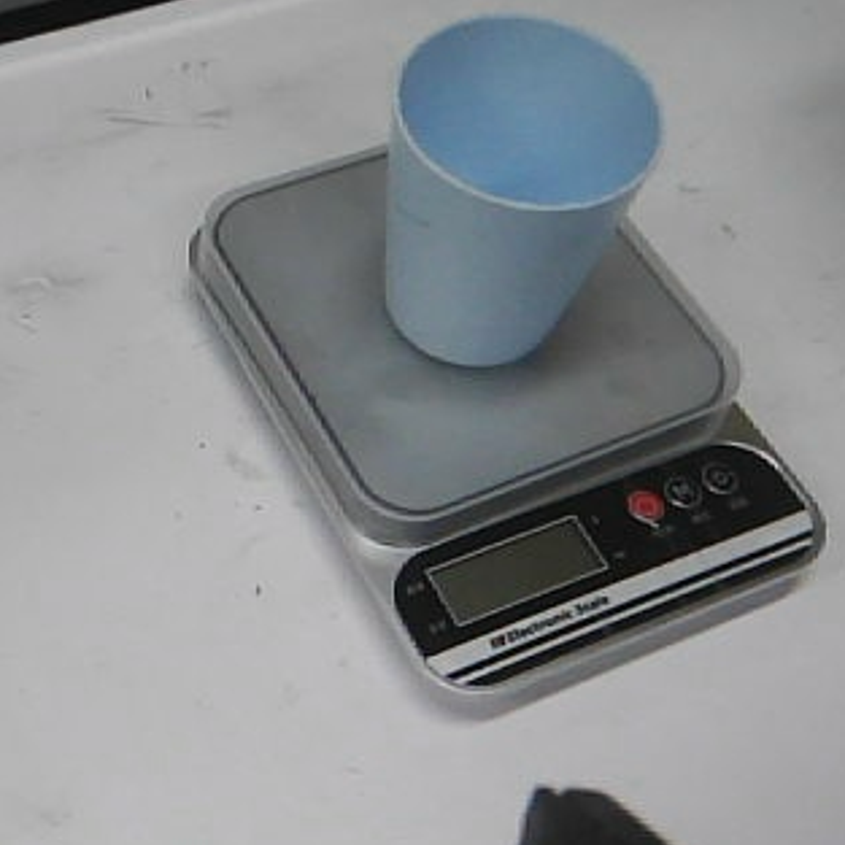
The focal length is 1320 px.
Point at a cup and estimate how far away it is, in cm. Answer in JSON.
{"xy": [522, 139], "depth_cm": 40.2}
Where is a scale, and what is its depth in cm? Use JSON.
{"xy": [554, 514], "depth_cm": 41.7}
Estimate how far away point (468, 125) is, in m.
0.400
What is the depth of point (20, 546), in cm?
42.3
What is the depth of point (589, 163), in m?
0.389
